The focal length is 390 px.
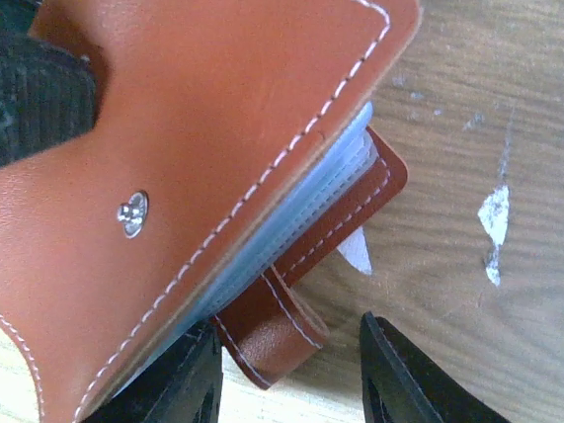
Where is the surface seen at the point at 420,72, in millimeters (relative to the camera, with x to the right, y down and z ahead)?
(30, -30, 82)

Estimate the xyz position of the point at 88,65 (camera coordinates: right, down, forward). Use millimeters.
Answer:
(-38, -29, 75)

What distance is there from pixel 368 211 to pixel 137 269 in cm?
5.1

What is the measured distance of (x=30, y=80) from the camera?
0.065 m

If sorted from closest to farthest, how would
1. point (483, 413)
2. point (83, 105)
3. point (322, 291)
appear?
point (483, 413), point (83, 105), point (322, 291)

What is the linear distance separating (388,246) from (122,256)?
5.8 cm

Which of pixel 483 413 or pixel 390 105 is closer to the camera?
pixel 483 413

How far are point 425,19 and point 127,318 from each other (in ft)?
0.272

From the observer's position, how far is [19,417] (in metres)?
0.122

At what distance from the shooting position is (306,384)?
0.102 meters

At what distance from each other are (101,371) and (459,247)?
0.079 meters

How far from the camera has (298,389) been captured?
0.338ft

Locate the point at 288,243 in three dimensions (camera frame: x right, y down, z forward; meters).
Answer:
(0.002, 0.007, 0.085)

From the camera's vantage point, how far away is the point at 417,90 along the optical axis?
0.082 metres

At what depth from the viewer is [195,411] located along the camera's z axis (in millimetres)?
80

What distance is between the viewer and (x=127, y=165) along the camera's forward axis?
0.232 feet

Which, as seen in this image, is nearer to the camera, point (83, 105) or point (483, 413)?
point (483, 413)

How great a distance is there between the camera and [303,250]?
0.300 feet

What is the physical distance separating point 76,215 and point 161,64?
34 mm

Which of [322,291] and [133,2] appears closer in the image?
[133,2]

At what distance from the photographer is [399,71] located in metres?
0.082

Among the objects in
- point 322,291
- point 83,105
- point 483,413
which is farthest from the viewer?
point 322,291

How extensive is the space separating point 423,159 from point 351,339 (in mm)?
48
